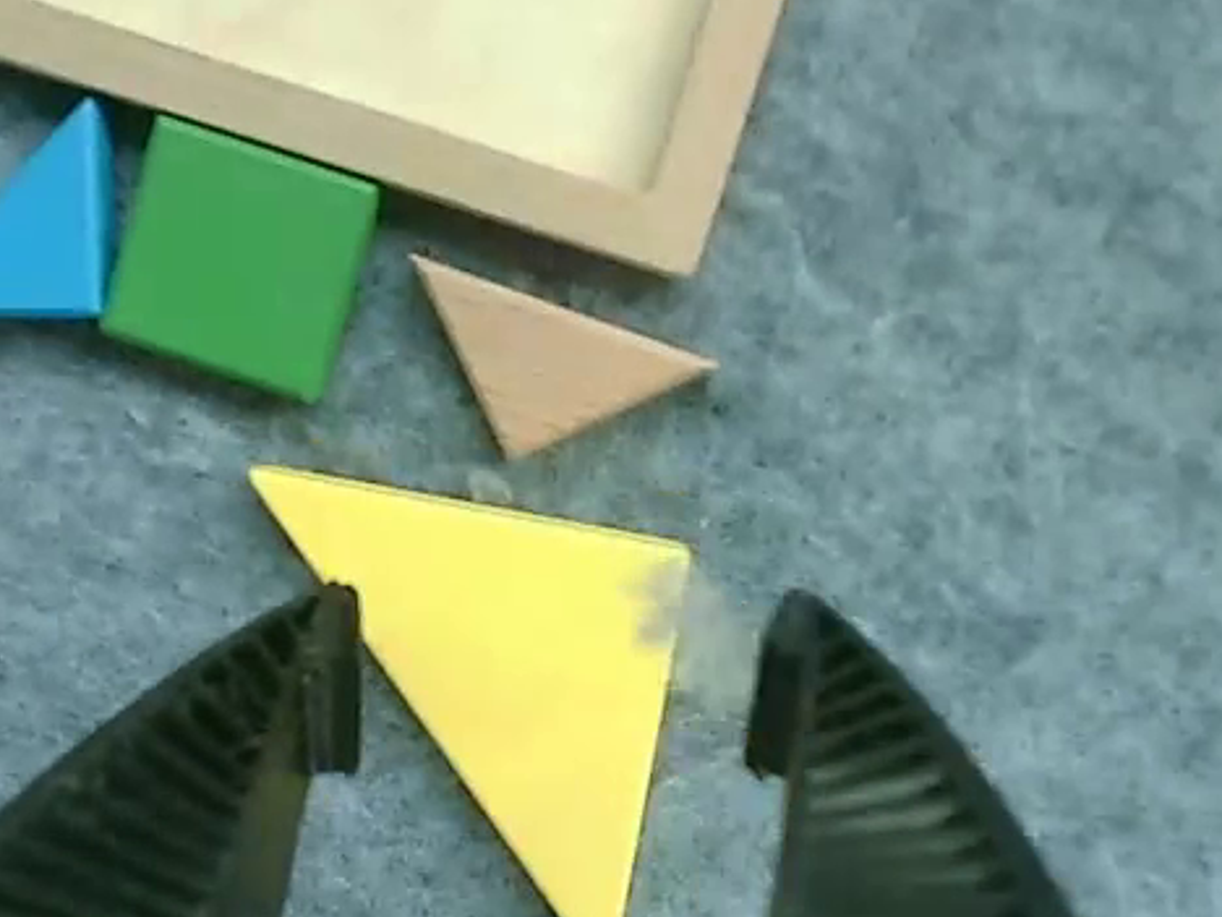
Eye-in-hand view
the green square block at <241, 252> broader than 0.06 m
no
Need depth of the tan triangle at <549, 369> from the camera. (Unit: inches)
6.9 in
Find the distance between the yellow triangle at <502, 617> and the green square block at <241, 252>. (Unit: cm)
6.8 cm
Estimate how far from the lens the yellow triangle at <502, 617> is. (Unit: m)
0.180 m
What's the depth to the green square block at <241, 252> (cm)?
17.6 cm
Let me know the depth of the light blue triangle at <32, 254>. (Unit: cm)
18.0 cm
